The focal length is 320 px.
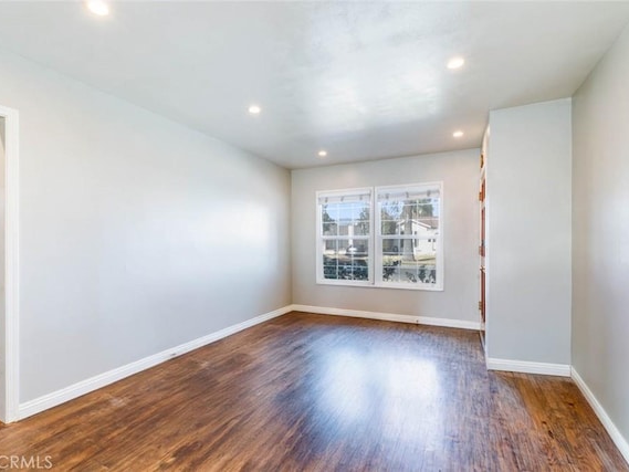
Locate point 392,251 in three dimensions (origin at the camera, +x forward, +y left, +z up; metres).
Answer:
(5.44, -1.34, -0.26)

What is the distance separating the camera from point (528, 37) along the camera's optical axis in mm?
2183

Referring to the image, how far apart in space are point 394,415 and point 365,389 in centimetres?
46

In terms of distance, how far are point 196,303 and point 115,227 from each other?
4.52 ft

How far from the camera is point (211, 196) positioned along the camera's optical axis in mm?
4253

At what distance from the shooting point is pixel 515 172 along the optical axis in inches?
130

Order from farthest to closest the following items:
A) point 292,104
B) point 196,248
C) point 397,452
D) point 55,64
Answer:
point 196,248 → point 292,104 → point 55,64 → point 397,452

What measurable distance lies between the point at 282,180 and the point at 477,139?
128 inches

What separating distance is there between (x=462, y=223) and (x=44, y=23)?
510 centimetres

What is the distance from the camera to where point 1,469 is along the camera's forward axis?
1850 mm

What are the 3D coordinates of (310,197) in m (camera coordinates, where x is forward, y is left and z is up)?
(6.05, 0.09, 0.74)

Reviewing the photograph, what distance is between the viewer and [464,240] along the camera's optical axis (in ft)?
16.1

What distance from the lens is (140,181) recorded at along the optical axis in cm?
333

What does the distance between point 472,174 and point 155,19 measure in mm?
4479

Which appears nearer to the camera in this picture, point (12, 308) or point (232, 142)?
point (12, 308)

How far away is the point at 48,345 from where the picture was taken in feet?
8.34

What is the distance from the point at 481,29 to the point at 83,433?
3853mm

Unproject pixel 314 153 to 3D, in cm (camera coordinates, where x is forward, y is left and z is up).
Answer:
(506, 0, 132)

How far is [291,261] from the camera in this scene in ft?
20.3

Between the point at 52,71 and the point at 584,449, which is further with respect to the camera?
the point at 52,71

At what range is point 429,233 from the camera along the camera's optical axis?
5174mm

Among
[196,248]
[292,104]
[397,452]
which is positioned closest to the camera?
[397,452]
